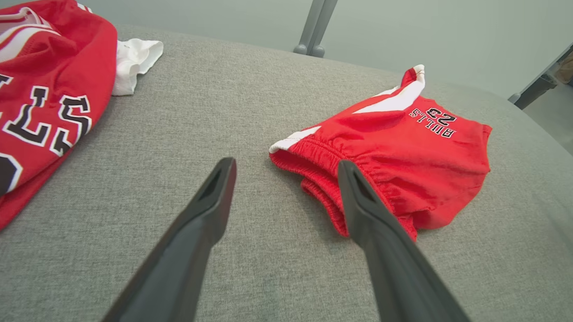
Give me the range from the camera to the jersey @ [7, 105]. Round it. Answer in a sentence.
The distance from the camera to the jersey @ [7, 105] comes out to 0.16 m.

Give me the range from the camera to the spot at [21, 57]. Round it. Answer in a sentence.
The distance from the camera to the spot at [21, 57] comes out to 0.18 m.

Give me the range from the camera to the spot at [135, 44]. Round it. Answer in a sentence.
The distance from the camera to the spot at [135, 44] comes out to 0.26 m.

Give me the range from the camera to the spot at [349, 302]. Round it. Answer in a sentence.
The distance from the camera to the spot at [349, 302] comes out to 0.18 m.

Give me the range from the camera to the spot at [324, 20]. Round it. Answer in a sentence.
The distance from the camera to the spot at [324, 20] comes out to 0.65 m.

